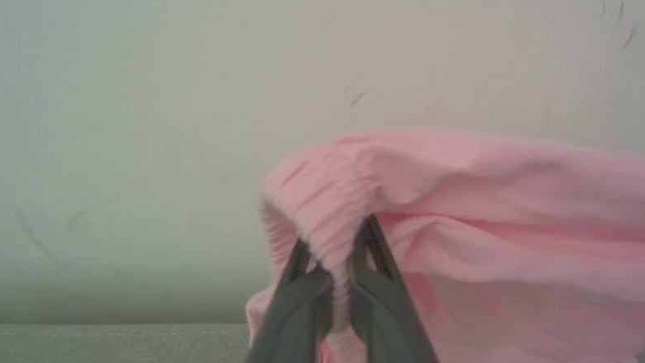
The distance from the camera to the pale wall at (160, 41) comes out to 24.9 centimetres.
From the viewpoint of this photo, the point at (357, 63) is 25.9 centimetres away.
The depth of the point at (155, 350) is 23.8 centimetres.
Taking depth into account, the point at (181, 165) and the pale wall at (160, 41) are 9.2 centimetres apart.
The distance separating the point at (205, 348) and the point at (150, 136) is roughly 14.8 centimetres.
